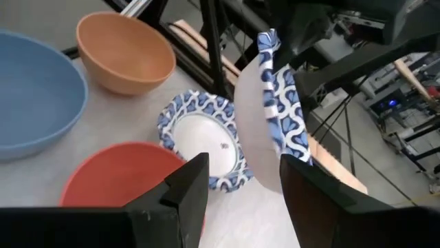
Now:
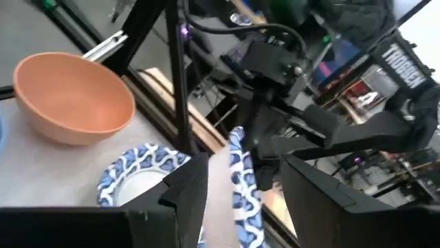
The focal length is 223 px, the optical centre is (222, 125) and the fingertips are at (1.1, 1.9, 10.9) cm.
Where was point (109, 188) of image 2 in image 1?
[167, 126]
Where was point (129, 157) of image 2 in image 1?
[178, 102]
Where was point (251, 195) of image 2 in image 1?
[295, 114]
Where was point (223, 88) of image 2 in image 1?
[248, 32]
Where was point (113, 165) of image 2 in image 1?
[166, 109]
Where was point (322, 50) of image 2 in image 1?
out of view
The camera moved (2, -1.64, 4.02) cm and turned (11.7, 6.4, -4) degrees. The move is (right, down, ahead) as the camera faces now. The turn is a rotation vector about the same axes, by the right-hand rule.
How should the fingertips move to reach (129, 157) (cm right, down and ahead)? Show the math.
Same point in image 1: (178, 102)
Lens distortion: small
With the camera's turn undone = (178, 102) rotated by (-11.7, -6.4, 4) degrees = (152, 144)
Disparity in x = 152 − 129 = 23 px
Pixels from centre = 152 − 222 = -70 px
Depth = (focal length × move right − pixels from centre × move ahead) / disparity = (223 × 2 − (-70) × 4.02) / 23 = (446 − (-281.4)) / 23 = 727.4 / 23 = 31.6 cm
Right of the camera = (x − centre x) × depth / focal length = (129 − 222) × 31.6 / 223 = -13.2 cm
Down from the camera = (y − centre y) × depth / focal length = (157 − 125) × 31.6 / 223 = 4.5 cm
Offset = (right, down, depth) − fingertips = (-13.2, 4.5, 31.6) − (1.1, 1.9, 10.9) = (-14.3, 2.6, 20.7) cm
Is that point where the fingertips would close? no
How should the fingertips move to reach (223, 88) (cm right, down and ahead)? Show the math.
Same point in image 1: (248, 32)
Lens distortion: small
With the camera's turn undone = (248, 32) rotated by (-11.7, -6.4, 4) degrees = (227, 83)
Disparity in y = 83 − 88 = -5 px, too small to triangulate
Depth by eye ≈ 34.2 cm
Right of the camera = (x − centre x) × depth / focal length = (223 − 222) × 34.2 / 223 = 0.2 cm
Down from the camera = (y − centre y) × depth / focal length = (88 − 125) × 34.2 / 223 = -5.7 cm
Offset = (right, down, depth) − fingertips = (0.2, -5.7, 34.2) − (1.1, 1.9, 10.9) = (-0.9, -7.6, 23.3) cm
Is that point where the fingertips would close? no
